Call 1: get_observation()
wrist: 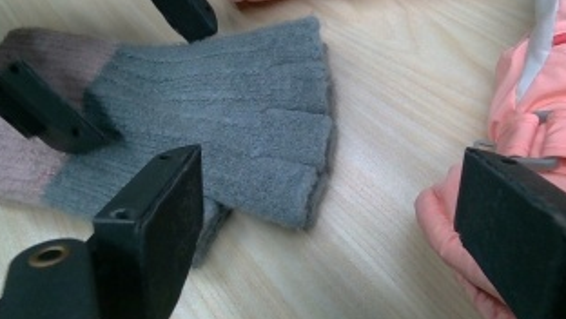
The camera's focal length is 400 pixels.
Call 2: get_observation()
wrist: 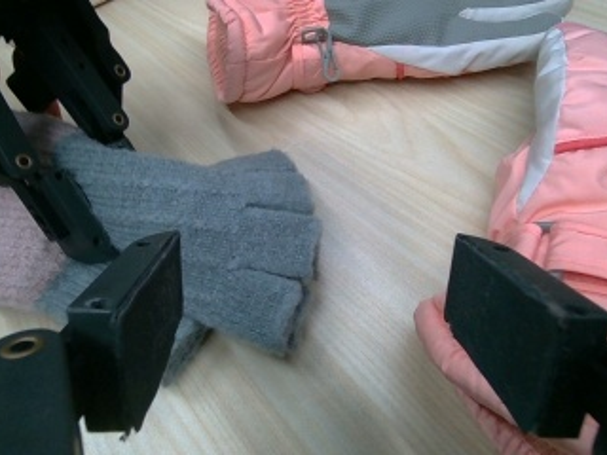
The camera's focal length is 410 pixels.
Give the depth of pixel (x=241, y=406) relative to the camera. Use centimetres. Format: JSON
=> {"value_cm": 14.8}
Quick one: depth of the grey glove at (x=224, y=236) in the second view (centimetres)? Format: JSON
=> {"value_cm": 16.0}
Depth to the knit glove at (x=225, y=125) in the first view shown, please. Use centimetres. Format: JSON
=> {"value_cm": 17.5}
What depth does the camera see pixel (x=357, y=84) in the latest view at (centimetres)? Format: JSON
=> {"value_cm": 24.5}
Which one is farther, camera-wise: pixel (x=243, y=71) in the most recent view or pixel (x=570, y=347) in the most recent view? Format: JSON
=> {"value": "pixel (x=243, y=71) in the most recent view"}
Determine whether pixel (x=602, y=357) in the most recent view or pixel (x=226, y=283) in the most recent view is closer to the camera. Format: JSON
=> {"value": "pixel (x=602, y=357) in the most recent view"}
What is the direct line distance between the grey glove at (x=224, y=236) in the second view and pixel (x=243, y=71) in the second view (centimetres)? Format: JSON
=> {"value_cm": 9.5}
